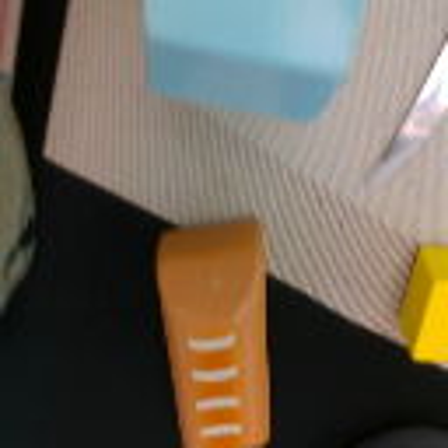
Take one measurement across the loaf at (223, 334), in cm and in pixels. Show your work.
Real span ≈ 4.4 cm
Opposite edges: (167, 336), (265, 333)
Span in the image = √((265 − 167)² + (336 − 333)²) = 98 px
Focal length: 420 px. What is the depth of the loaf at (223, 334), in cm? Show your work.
Distance from the camera = focal length × real span ÷ span in the image = 420 × 4.4 ÷ 98 = 18.9 cm
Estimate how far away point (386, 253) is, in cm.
19.4
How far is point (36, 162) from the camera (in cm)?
18.0
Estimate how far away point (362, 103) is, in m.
0.168
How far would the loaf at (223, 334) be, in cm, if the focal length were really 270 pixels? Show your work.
Distance from the camera = focal length × real span ÷ span in the image = 270 × 4.4 ÷ 98 = 12.1 cm
